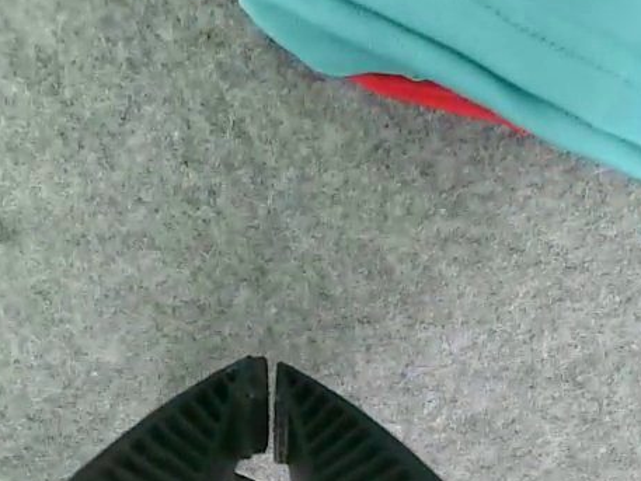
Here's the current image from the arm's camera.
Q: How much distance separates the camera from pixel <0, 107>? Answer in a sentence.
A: Pixel <0, 107> lies at roughly 7.8 in from the camera.
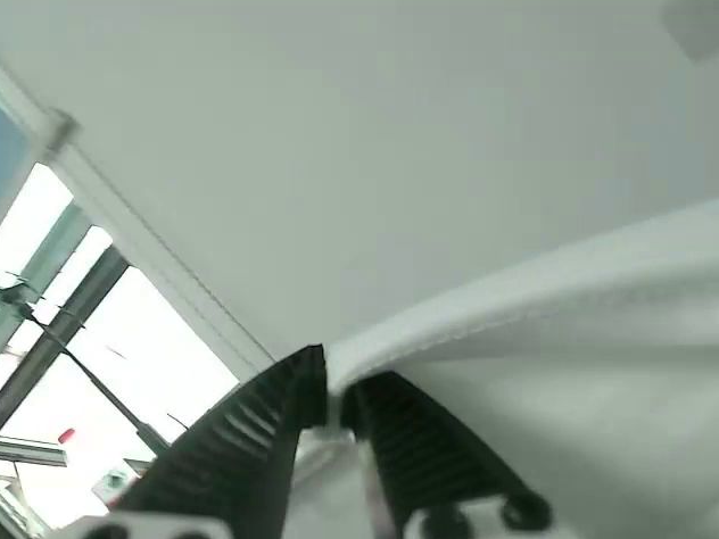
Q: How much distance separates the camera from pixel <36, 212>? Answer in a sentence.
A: Pixel <36, 212> lies at roughly 89.1 in from the camera.
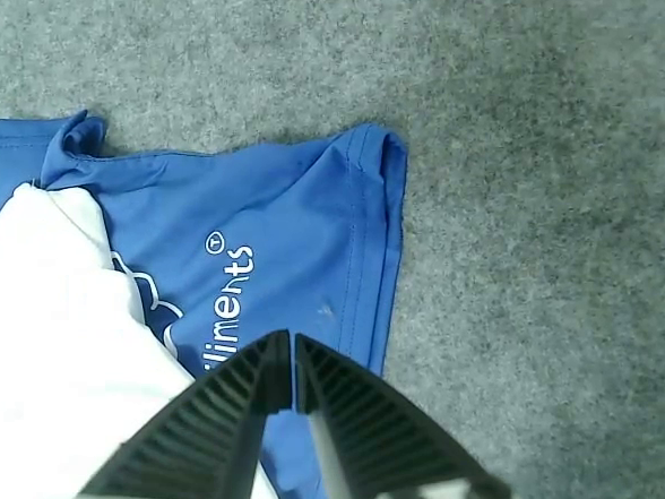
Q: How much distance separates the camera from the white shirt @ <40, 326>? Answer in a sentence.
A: The white shirt @ <40, 326> lies at roughly 11.3 in from the camera.
